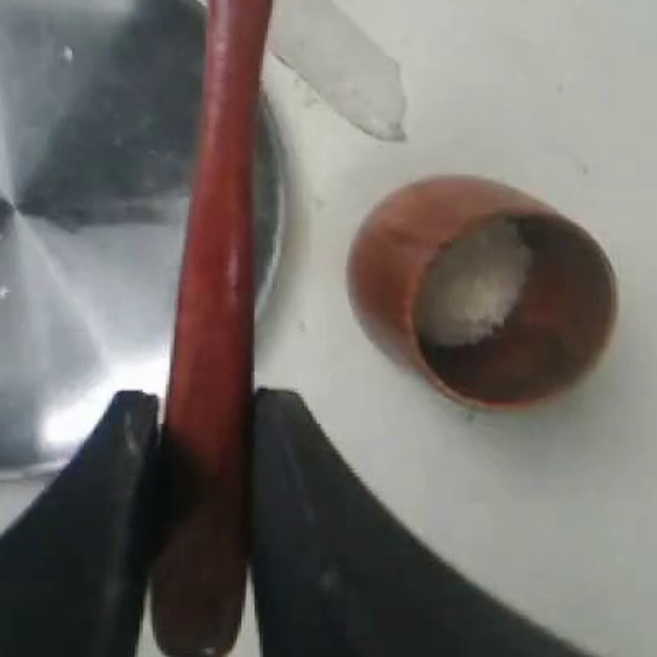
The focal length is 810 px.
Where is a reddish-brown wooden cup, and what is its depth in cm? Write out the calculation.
Position in the image: (555, 330)
Edges: (369, 214), (593, 363)
Size in the image = √((593 - 369)² + (363 - 214)²) = 269 px
Real size ≈ 8.6 cm
Distance = focal length × real size / size in the image = 810 × 8.6 / 269 = 25.9 cm
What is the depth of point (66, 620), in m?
0.063
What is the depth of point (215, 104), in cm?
10.9
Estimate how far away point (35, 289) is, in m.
0.304
